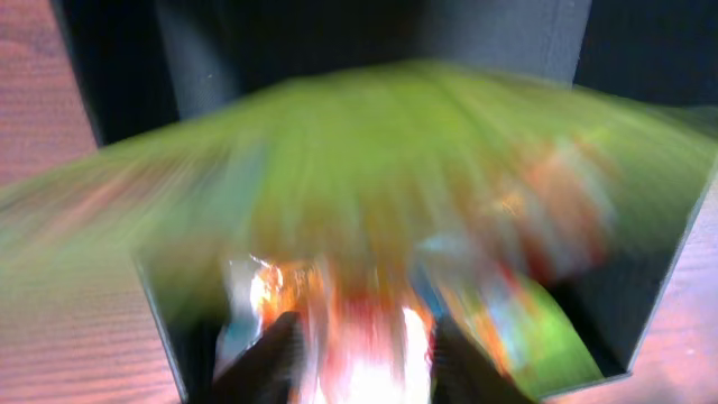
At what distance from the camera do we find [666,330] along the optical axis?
312mm

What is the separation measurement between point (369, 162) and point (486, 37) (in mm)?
79

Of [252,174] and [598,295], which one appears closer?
[252,174]

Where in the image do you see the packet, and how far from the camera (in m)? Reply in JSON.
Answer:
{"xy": [370, 192], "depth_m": 0.177}

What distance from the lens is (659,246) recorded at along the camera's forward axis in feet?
0.50

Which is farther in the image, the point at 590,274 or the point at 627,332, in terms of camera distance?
the point at 590,274

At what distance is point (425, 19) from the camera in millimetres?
158

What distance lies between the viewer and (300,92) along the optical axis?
16.1 cm

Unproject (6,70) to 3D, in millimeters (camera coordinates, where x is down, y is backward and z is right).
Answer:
(-48, -131, -129)

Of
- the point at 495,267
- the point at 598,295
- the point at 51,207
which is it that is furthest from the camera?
the point at 495,267

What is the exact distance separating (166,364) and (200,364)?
0.247 feet

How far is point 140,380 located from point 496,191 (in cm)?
22.7

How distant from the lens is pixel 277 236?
169 millimetres

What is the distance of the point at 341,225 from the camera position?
0.17 meters

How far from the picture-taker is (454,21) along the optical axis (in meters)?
0.16

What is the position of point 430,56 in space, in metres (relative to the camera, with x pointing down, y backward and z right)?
(-0.067, -0.165, 0.031)

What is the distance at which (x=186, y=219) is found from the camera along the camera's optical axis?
6.51 inches

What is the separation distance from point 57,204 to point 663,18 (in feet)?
0.85
